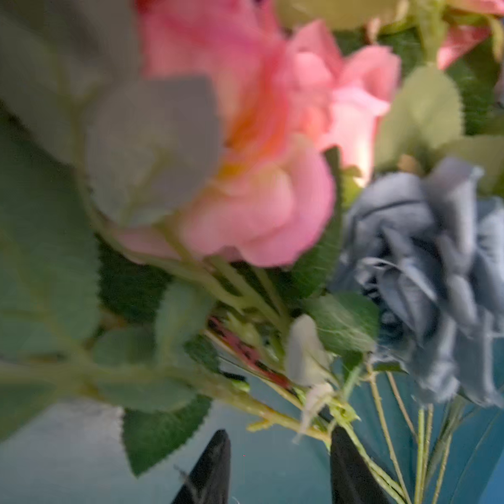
**Scrolling through this picture from its lower end, which of the stem @ (374,384) or the pink rose @ (348,86) do you come across first?**
the stem

**If the photo is cropped starting at the upper edge, would the stem @ (374,384) be removed before the pink rose @ (348,86)?**
no

**If the photo were flipped horizontally, which side would the stem @ (374,384) be on, left or right?**
left

**If a grayscale depth render shows close things white and distant things black, which would be blacker, the pink rose @ (348,86) or the stem @ (374,384)?**
the stem

**If the camera turned away from the pink rose @ (348,86) by mistake, from which edge of the view would the pink rose @ (348,86) leave, right or left?**
right

